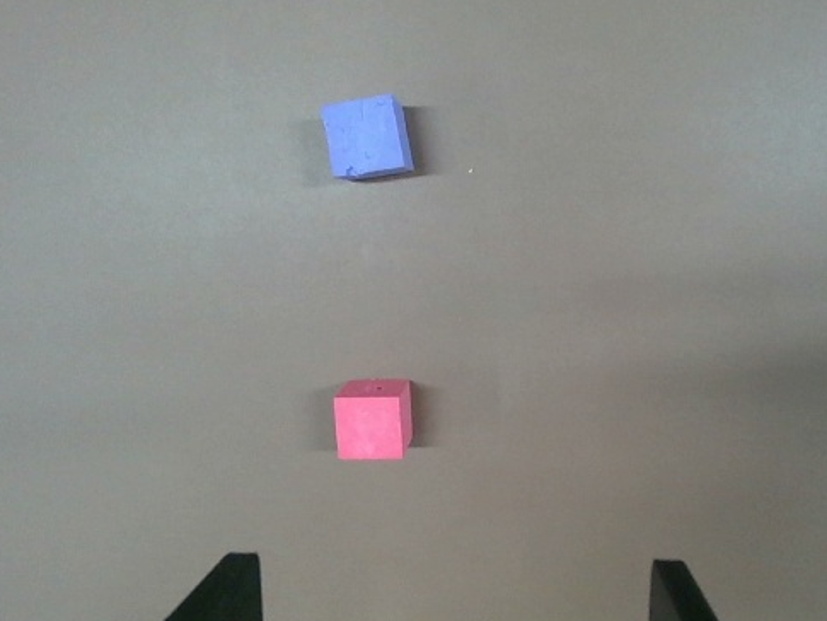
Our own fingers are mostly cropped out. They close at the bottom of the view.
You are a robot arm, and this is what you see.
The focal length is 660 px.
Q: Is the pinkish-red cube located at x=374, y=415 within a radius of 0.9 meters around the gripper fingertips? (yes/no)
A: Yes.
